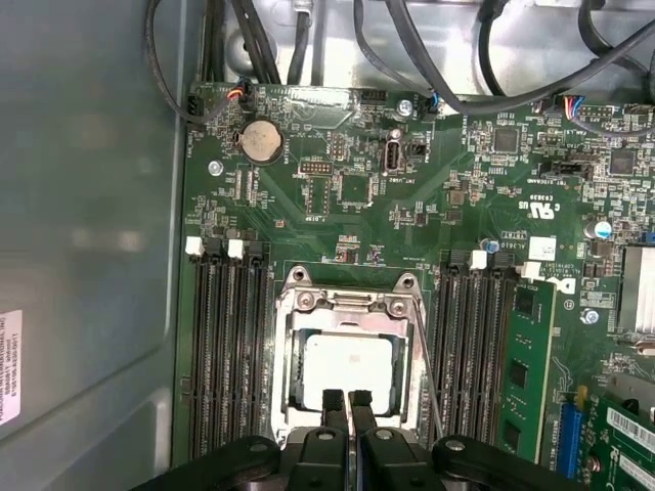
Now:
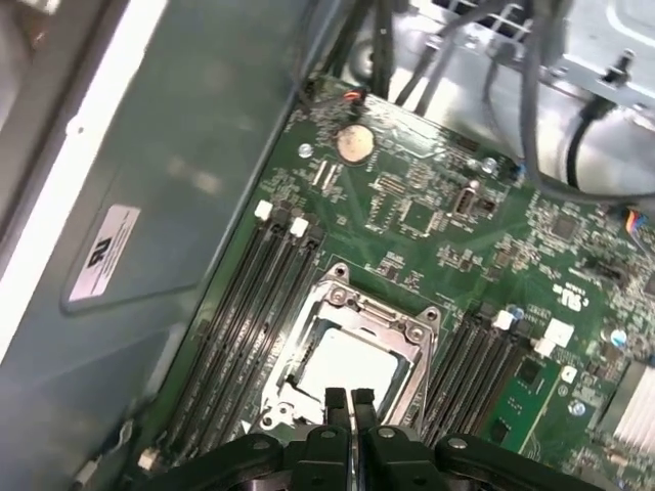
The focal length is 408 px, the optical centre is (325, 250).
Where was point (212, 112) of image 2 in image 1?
[68, 173]
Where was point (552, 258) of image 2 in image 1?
[505, 176]
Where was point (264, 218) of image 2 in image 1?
[198, 253]
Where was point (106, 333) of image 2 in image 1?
[55, 446]
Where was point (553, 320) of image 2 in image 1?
[531, 238]
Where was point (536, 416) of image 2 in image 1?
[547, 344]
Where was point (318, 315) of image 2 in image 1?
[294, 328]
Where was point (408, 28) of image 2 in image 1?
[272, 2]
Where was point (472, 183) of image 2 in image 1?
[393, 133]
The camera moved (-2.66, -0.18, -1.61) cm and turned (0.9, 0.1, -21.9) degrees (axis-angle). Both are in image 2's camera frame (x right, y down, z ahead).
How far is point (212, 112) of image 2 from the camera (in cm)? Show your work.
Match in image 1: (68, 173)
Lens distortion: small
With the camera's turn undone = (68, 173) rotated by (-0.9, -0.1, 21.9) degrees = (114, 89)
Shift in x = 114 - 212 = -98 px
Pixels from centre = 114 - 325 = -211 px
Depth = (focal length * move right - pixels from centre * move ahead) / shift = (408 * (-2.66) - (-211) * (-1.61)) / (-98) = (-1085.28 - 339.71) / (-98) = -1424.99 / (-98) = 14.5 cm
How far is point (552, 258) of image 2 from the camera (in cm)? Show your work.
Match in image 1: (505, 176)
Lens distortion: small
With the camera's turn undone = (505, 176) rotated by (-0.9, -0.1, 21.9) degrees = (517, 255)
Shift in x = 517 - 552 = -35 px
Pixels from centre = 517 - 325 = 192 px
Depth = (focal length * move right - pixels from centre * move ahead) / shift = (408 * (-2.66) - 192 * (-1.61)) / (-35) = (-1085.28 - (-309.12)) / (-35) = -776.16 / (-35) = 22.2 cm
